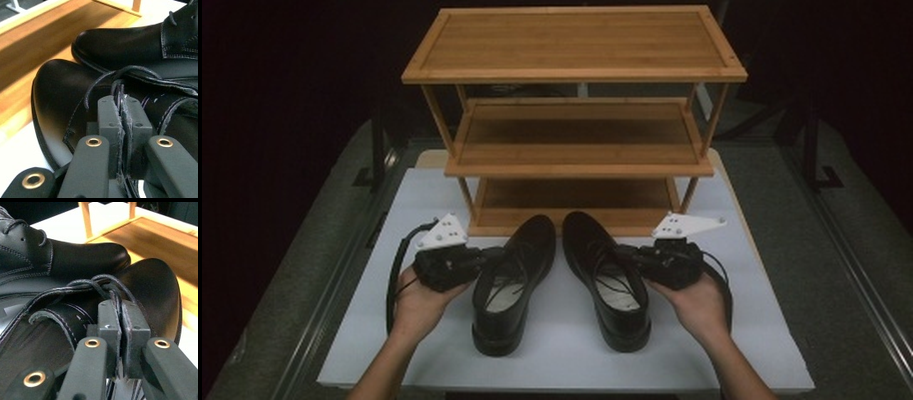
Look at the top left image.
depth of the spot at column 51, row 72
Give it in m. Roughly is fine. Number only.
0.22
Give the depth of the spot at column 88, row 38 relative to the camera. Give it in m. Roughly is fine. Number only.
0.26
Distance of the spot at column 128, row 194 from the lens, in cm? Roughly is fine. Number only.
8
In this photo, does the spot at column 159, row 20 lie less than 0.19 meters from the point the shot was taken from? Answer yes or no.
No
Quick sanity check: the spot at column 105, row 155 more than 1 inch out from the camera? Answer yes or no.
Yes
